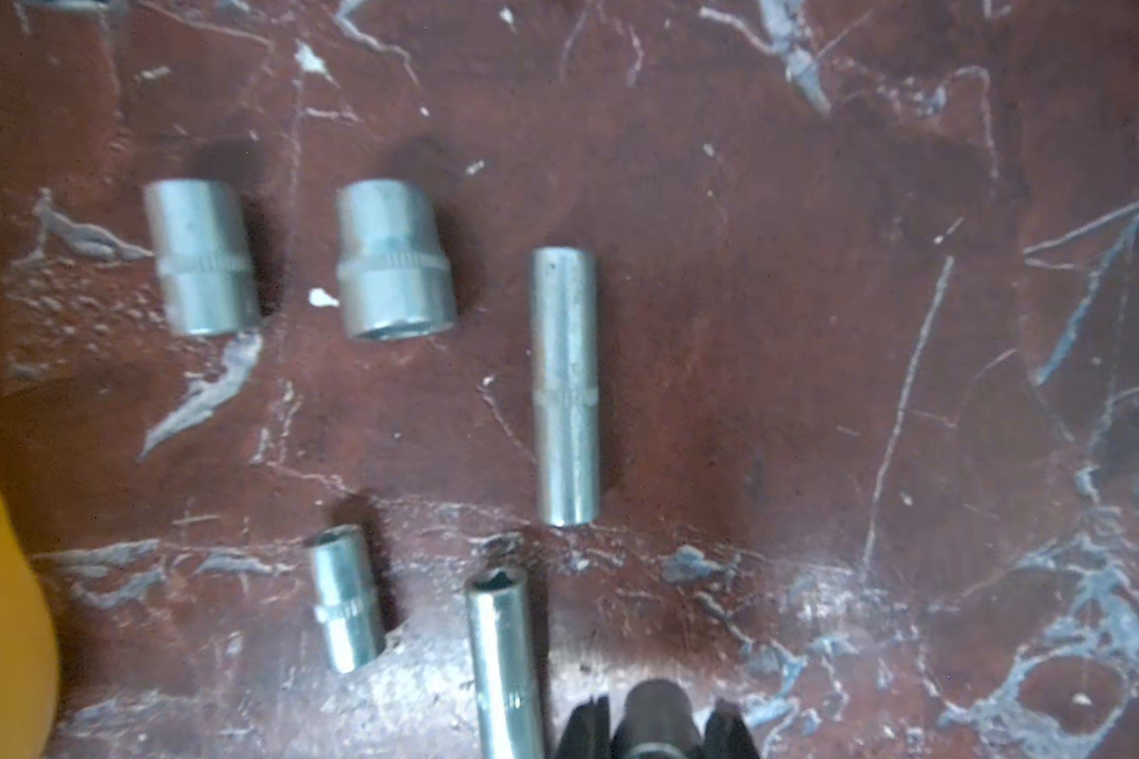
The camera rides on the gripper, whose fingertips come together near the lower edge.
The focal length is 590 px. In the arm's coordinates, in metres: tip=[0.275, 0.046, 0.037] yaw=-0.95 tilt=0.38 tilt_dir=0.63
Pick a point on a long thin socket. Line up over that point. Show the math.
Long thin socket: at (505, 698)
Where the gripper would land: (656, 647)
Gap right in the picture ≈ -0.029 m
Gap up in the picture ≈ -0.004 m
Picture right, in the arm's axes = (cos(yaw), sin(yaw)) = (cos(-0.95), sin(-0.95)) = (0.582, -0.813)
Picture up, in the arm's axes = (-sin(yaw), cos(yaw)) = (0.813, 0.582)
Move = gap right × picture right + gap up × picture up = -0.029 × (0.582, -0.813) + (-0.004) × (0.813, 0.582) = (-0.020, 0.021) m
Target = tip + move = (0.275, 0.046) + (-0.020, 0.021) = (0.255, 0.067) m
Length of the move = √((-0.020)² + 0.021²) = 0.029 m
Lined up before moving (within 0.02 m)? 0.029 ≥ 0.02, so no
